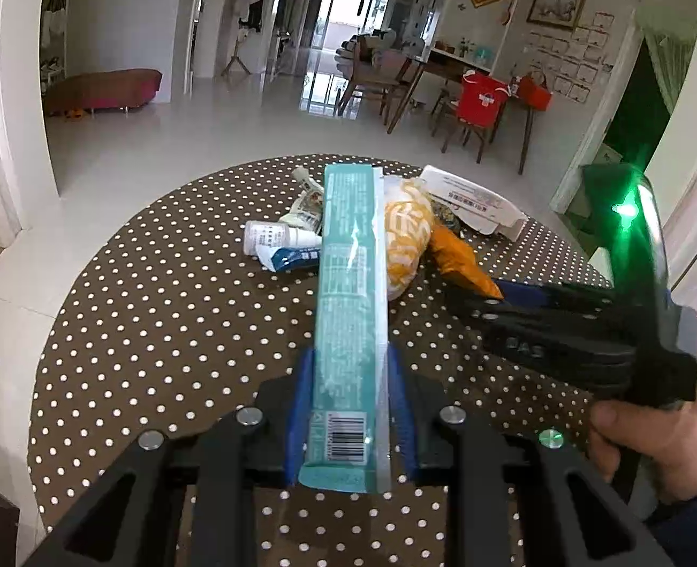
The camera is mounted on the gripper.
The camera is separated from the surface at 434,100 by 12.2 ft.
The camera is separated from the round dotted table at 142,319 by 0.6 ft.
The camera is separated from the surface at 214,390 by 0.5 ft.
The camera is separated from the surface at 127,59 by 6.6 ft.
